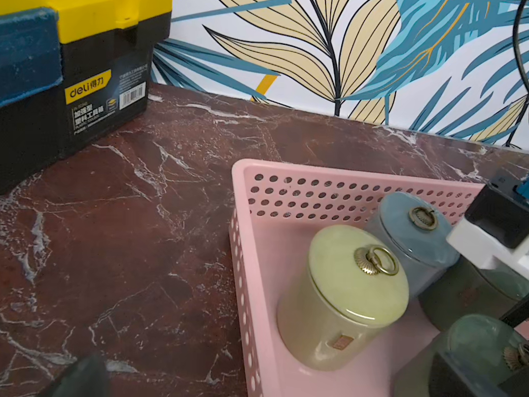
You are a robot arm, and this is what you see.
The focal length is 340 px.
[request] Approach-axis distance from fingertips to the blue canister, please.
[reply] 17.9 cm
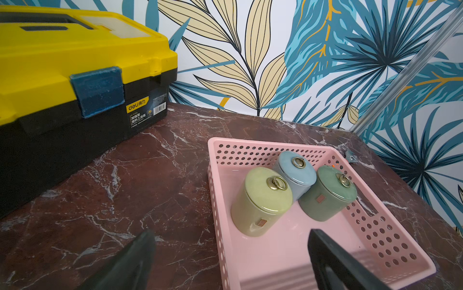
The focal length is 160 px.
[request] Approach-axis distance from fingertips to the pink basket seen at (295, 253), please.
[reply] 11.2 cm
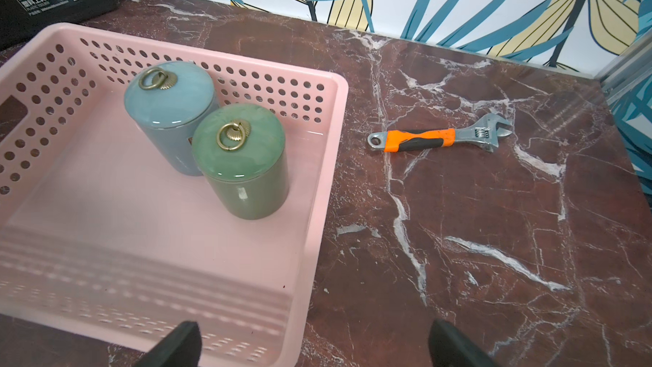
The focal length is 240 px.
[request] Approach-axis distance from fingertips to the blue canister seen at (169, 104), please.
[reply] 16.4 cm
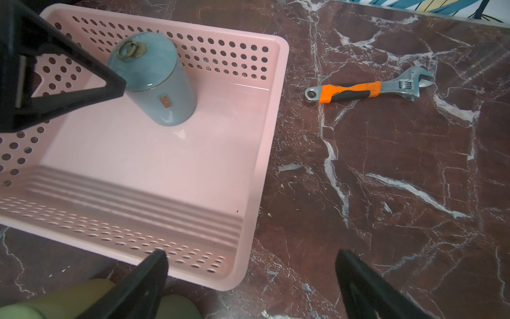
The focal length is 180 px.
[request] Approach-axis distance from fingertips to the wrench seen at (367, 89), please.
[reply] 22.9 cm
